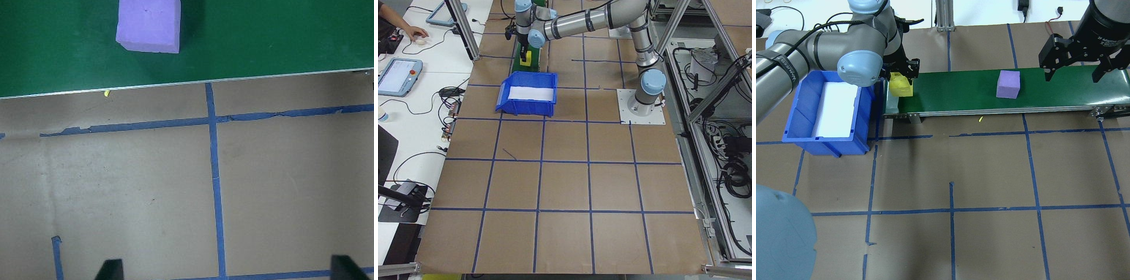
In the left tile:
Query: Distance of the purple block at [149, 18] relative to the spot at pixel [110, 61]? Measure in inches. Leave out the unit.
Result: 3.1
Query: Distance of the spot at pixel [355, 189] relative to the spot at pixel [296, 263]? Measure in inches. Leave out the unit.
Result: 5.5
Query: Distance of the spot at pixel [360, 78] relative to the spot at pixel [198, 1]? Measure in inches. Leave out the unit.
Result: 9.9
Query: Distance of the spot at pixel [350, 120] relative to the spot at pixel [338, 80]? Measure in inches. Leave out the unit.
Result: 2.3
